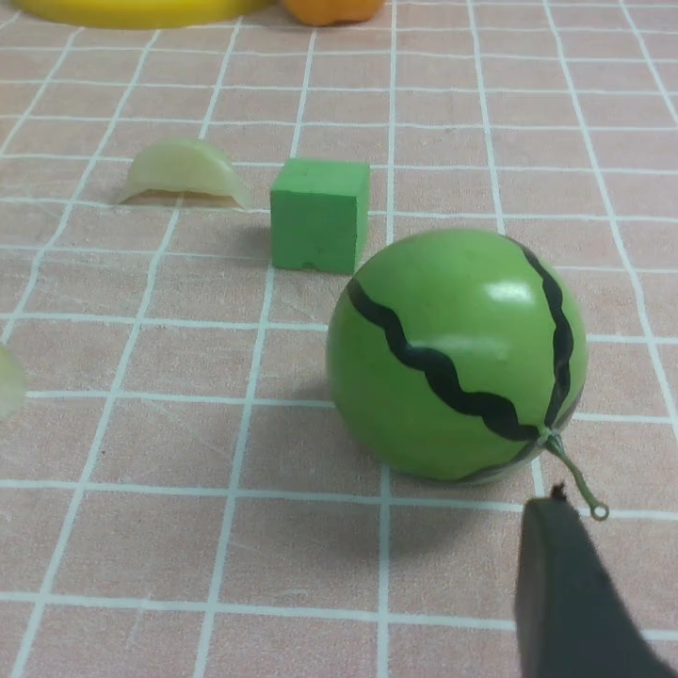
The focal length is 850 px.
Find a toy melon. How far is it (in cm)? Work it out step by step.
Pixel: (457, 359)
Edge pixels: (331, 399), (586, 366)
Size in pixels = sqrt((586 - 331)**2 + (399 - 366)**2) = 257 px
Physical size ~ 7.3 cm
Depth = focal length * physical size / size in pixels = 850 * 7.3 / 257 = 24.1 cm
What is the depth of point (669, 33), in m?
0.521
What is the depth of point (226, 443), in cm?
28.8
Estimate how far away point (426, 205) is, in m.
0.391
